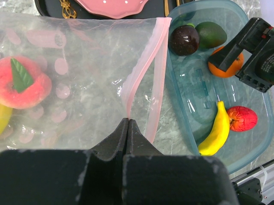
Straight-line distance, the pink peach near column 23, row 83 to the red fruit near column 241, row 119: 45 centimeters.
The dark round fruit near column 185, row 39 and the pink peach near column 23, row 83 differ in depth, and the closer of them is the pink peach.
The yellow banana near column 214, row 133 lies at roughly 40 centimeters from the camera.
The range from the camera to the red fruit near column 241, row 119 is 40 centimeters.
